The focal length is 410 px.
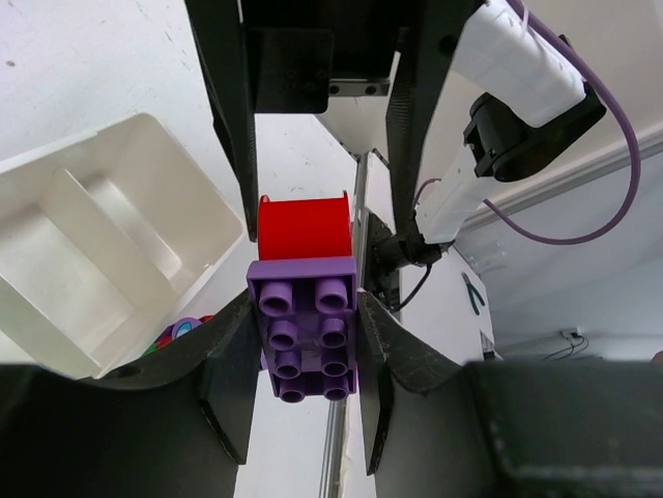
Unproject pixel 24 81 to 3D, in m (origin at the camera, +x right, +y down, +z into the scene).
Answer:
(-0.279, -0.159, 0.375)

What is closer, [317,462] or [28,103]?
[28,103]

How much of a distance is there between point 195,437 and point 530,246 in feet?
4.224

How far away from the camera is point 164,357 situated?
85 mm

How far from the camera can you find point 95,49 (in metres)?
0.453

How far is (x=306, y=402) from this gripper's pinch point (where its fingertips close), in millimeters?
384

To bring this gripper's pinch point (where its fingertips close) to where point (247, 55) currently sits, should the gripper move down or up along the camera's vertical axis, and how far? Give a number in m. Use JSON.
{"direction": "up", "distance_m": 0.100}

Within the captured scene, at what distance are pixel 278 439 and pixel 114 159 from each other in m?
0.334

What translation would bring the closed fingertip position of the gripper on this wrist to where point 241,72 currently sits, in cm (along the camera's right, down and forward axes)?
(-2.6, -8.7, 0.7)

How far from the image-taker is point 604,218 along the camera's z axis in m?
1.064

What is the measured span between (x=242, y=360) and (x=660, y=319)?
297.3cm

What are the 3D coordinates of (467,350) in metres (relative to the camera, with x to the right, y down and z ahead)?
(0.341, 0.230, 0.960)

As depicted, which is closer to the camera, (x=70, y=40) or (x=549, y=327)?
(x=70, y=40)

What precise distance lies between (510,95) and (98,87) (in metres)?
0.419

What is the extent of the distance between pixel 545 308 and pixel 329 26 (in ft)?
8.344

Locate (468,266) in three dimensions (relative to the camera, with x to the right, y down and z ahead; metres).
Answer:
(0.434, 0.039, 1.215)

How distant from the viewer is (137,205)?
413mm

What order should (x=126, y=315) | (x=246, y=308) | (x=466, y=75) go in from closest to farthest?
(x=246, y=308), (x=466, y=75), (x=126, y=315)

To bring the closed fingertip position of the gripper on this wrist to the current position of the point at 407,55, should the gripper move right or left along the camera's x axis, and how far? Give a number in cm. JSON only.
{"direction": "right", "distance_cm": 4.0}

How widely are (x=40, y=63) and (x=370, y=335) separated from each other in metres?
0.461

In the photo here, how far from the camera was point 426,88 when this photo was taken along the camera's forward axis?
16.5 centimetres

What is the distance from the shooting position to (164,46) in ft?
1.783

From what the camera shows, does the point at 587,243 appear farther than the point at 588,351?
No

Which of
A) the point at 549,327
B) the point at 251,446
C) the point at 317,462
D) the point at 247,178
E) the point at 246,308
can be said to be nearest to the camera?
the point at 246,308

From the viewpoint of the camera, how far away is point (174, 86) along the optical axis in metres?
0.529

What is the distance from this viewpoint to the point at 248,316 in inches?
4.71

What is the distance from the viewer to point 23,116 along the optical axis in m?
0.362
